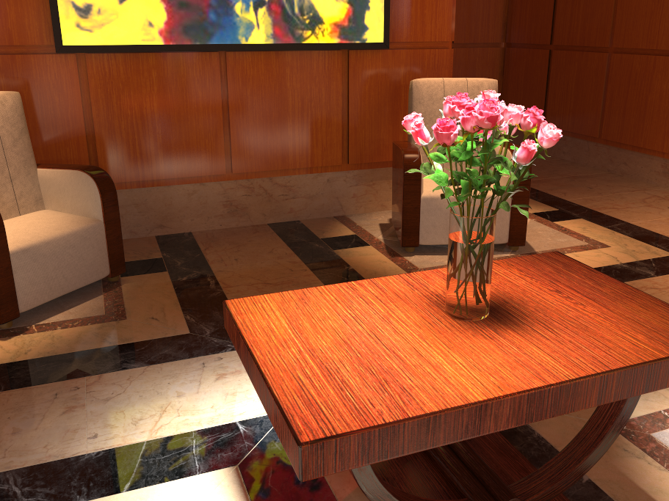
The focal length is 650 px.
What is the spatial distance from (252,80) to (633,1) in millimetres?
3413

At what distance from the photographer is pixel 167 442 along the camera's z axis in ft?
6.95

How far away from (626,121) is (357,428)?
16.9ft

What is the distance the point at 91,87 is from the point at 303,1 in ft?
4.43

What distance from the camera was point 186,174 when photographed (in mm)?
4070

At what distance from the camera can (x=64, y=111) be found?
3.72 meters

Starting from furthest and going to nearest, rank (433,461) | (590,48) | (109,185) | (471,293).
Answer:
(590,48) > (109,185) > (433,461) > (471,293)

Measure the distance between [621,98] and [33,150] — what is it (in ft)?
15.3

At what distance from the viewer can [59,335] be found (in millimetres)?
2845

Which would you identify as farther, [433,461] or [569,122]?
[569,122]

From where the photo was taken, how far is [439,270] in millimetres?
2072

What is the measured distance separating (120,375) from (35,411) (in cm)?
32

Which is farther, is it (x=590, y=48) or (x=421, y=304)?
(x=590, y=48)

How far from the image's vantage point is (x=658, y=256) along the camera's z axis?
374 centimetres

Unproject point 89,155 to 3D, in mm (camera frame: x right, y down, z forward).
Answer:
(-1445, -559, 3856)

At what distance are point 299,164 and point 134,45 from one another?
1248 millimetres

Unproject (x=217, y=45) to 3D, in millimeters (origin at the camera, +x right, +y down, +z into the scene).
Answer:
(-688, -1212, 3824)

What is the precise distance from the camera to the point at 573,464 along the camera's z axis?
175 cm

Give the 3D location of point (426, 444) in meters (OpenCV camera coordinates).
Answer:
(0.19, 0.40, 1.33)

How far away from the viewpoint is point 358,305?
5.97ft

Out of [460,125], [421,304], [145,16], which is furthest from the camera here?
[460,125]

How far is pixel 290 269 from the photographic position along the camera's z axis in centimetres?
358

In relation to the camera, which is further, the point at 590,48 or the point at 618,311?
the point at 590,48
